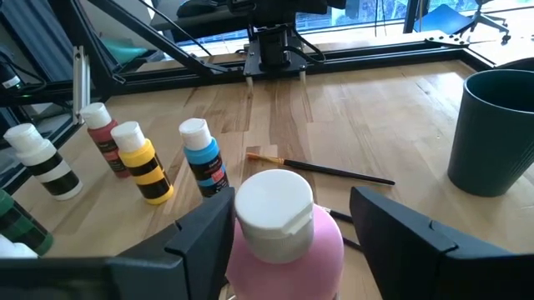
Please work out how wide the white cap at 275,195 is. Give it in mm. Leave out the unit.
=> 25
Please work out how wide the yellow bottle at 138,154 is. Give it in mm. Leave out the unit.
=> 31
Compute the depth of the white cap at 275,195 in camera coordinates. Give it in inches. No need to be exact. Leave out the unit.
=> 4
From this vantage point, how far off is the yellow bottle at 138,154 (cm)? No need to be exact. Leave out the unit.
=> 27
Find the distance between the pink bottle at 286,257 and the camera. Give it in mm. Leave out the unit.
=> 93
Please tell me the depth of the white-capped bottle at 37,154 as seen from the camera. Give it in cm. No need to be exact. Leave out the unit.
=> 30
